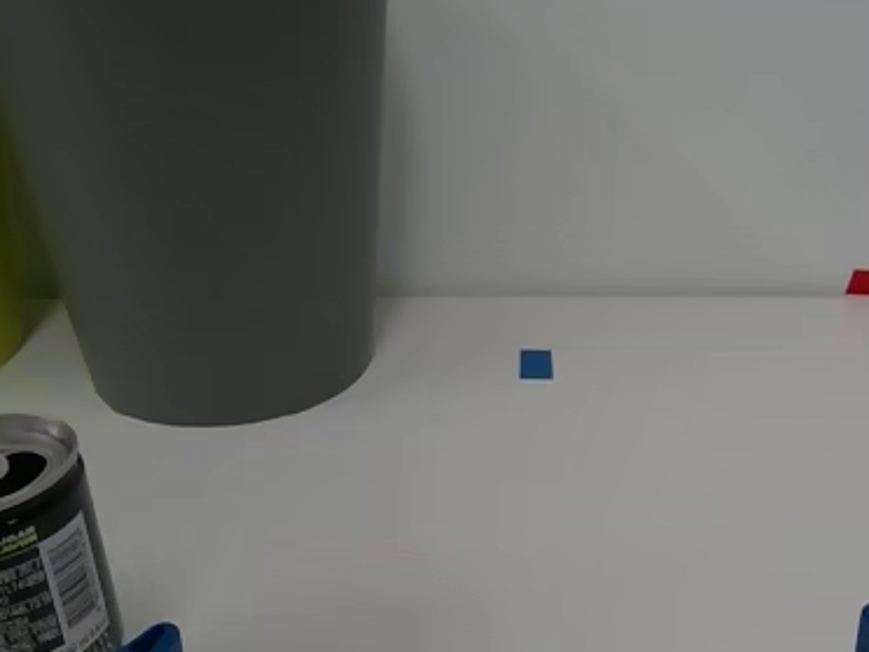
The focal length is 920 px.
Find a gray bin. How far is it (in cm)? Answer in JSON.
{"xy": [199, 169], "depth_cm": 40.1}
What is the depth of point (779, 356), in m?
0.563
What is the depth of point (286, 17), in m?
0.382
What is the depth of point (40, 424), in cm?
26.7
